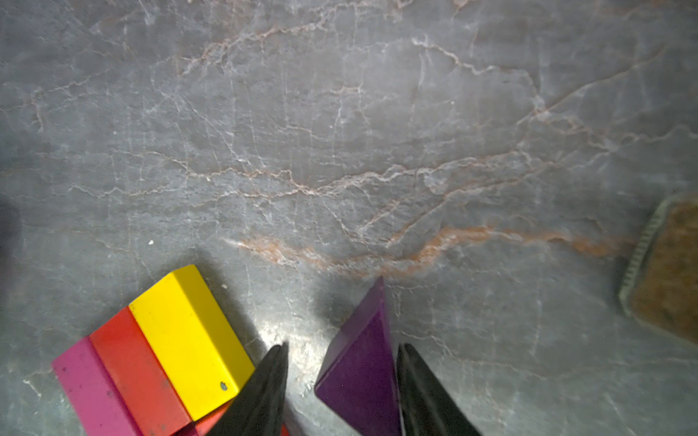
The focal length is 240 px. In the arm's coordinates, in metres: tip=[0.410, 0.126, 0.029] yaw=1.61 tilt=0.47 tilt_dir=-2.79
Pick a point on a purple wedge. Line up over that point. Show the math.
Purple wedge: pixel (362, 377)
Spot straight below the gripper: (343, 356)
Error right in the picture ≈ 0.008 m
Error up in the picture ≈ 0.001 m
Picture right, in the arm's axes = (cos(yaw), sin(yaw)) = (cos(1.61), sin(1.61)) = (-0.039, 0.999)
Picture up, in the arm's axes = (-sin(yaw), cos(yaw)) = (-0.999, -0.039)
Move = error right × picture right + error up × picture up = 0.008 × (-0.039, 0.999) + 0.001 × (-0.999, -0.039) = (-0.001, 0.008) m
Goal = tip + move = (0.410, 0.126) + (-0.001, 0.008) = (0.409, 0.134) m
Length of the move = √((-0.001)² + 0.008²) = 0.008 m
Lined up already (within 0.02 m)? 0.008 < 0.02, so yes
